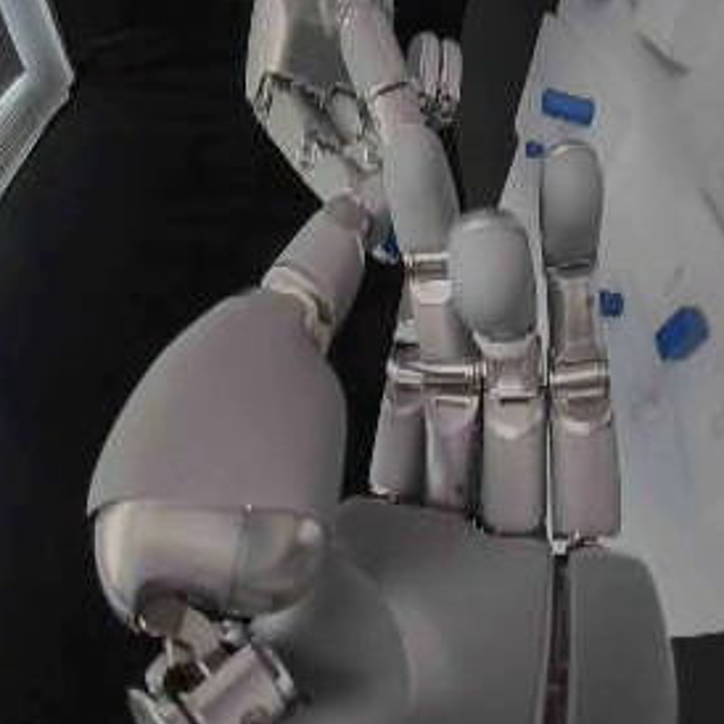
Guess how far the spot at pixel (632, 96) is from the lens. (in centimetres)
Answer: Approx. 17.3 cm.
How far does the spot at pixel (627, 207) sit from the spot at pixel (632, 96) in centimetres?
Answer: Approx. 6.2 cm.
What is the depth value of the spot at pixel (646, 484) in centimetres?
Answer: Approx. 17.6 cm.
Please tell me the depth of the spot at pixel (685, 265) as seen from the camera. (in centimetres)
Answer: Approx. 14.6 cm.
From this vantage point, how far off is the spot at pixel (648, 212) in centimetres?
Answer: Approx. 17.3 cm.
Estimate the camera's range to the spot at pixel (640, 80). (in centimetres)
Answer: Approx. 16.3 cm.
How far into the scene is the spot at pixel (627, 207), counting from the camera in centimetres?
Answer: Approx. 19.3 cm.
